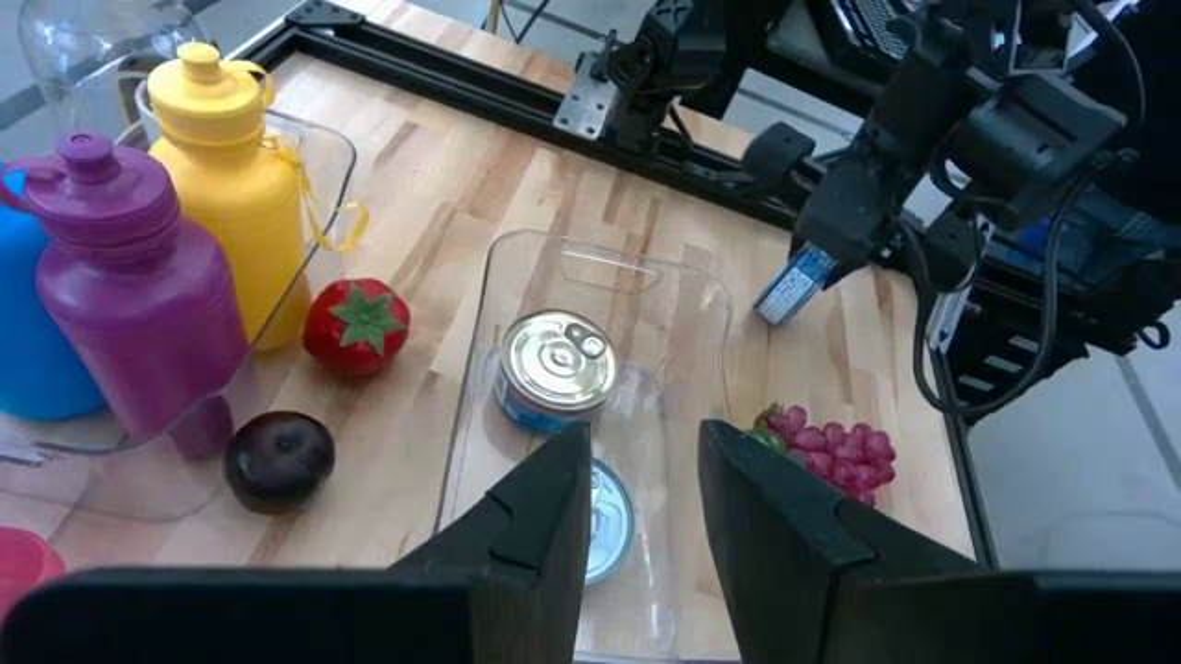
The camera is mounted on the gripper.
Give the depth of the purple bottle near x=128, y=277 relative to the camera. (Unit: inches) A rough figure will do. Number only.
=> 10
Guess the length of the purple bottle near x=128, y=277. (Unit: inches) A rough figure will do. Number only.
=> 5
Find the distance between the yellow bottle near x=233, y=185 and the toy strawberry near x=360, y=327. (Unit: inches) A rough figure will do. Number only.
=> 4
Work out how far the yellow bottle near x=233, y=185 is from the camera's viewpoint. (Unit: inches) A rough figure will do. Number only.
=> 12
